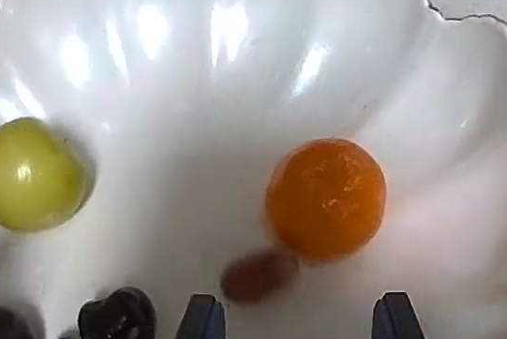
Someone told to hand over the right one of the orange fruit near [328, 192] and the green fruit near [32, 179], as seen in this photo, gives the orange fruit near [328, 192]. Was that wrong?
no
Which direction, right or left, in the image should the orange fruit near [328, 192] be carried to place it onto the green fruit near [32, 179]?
left
